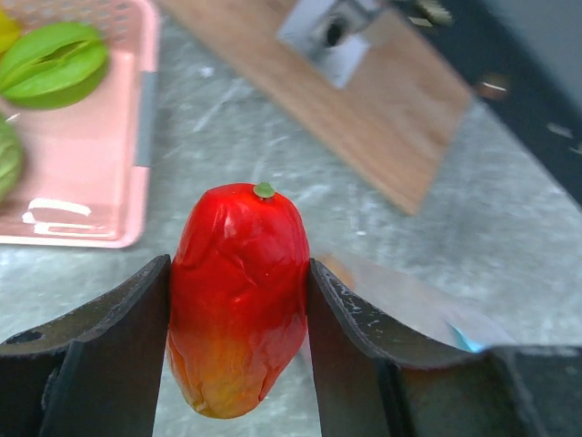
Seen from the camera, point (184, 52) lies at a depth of 41.1 cm.
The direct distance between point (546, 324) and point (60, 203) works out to 68.0 cm.
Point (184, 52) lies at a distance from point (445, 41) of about 29.7 cm.
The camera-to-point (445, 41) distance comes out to 20.2 cm.
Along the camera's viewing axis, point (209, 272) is 12.3 cm out.
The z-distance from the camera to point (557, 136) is 21.6 cm.
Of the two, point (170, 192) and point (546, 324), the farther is point (546, 324).
